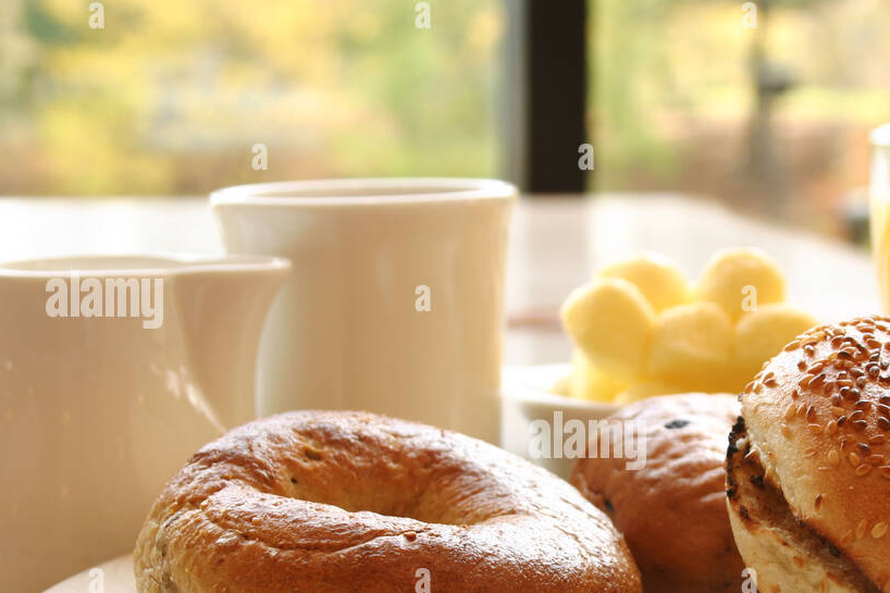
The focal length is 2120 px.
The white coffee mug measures 8 cm across.
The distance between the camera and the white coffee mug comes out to 52 cm.
